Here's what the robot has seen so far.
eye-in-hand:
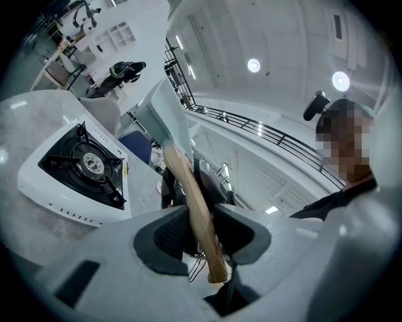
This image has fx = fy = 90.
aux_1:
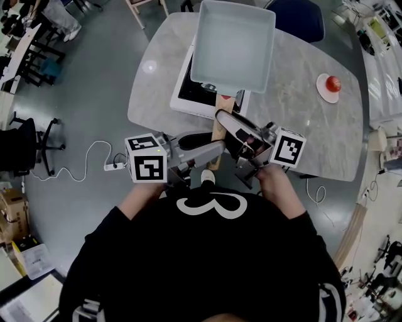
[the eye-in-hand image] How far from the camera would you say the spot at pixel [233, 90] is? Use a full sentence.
From where the picture was taken, the spot at pixel [233, 90] is about 4.25 metres away.

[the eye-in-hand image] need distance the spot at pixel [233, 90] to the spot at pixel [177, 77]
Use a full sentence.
From the spot at pixel [233, 90] to the spot at pixel [177, 77] it is 2.88 metres.

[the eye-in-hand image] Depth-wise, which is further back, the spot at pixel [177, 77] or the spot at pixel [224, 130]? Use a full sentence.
Of the spot at pixel [177, 77] and the spot at pixel [224, 130], the more remote from the camera is the spot at pixel [177, 77].

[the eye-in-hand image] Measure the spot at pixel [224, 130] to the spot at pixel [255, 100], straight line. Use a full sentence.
From the spot at pixel [224, 130] to the spot at pixel [255, 100] it is 2.53 metres.

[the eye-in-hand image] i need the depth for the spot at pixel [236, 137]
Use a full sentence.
By my estimate, the spot at pixel [236, 137] is 2.30 metres from the camera.

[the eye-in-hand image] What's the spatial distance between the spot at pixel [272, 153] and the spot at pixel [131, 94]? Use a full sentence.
The spot at pixel [272, 153] and the spot at pixel [131, 94] sit about 3.99 metres from each other.

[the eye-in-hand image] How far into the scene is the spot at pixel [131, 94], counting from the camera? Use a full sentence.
Relative to the camera, the spot at pixel [131, 94] sits at a depth of 2.09 metres.

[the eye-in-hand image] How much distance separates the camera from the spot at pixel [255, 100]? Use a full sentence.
Looking through the camera, the spot at pixel [255, 100] is about 3.39 metres away.

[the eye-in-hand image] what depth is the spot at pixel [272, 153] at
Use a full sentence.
The distance from the camera to the spot at pixel [272, 153] is 1.68 metres.

